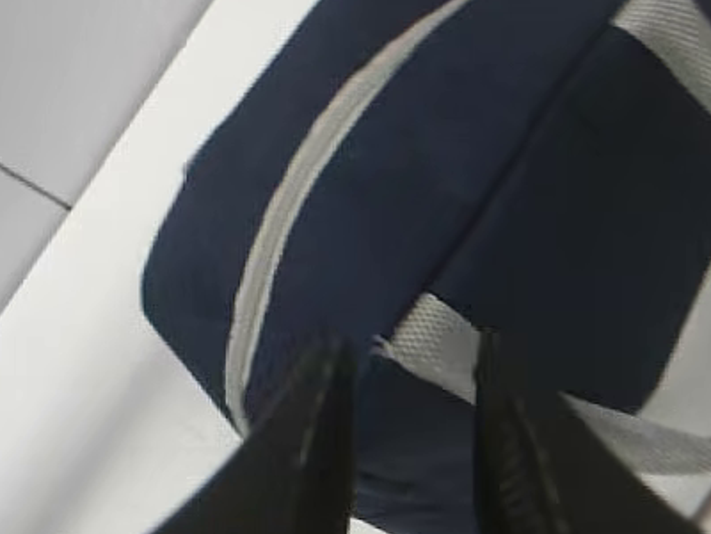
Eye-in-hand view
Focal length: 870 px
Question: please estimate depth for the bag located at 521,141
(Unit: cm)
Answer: 23.7 centimetres

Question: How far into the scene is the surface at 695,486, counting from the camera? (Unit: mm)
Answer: 354 millimetres

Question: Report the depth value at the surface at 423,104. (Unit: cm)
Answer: 25.3 centimetres

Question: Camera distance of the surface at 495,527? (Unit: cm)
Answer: 10.1 centimetres

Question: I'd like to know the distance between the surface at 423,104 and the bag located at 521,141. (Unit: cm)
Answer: 3.3 centimetres

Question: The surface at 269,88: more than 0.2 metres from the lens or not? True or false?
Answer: true

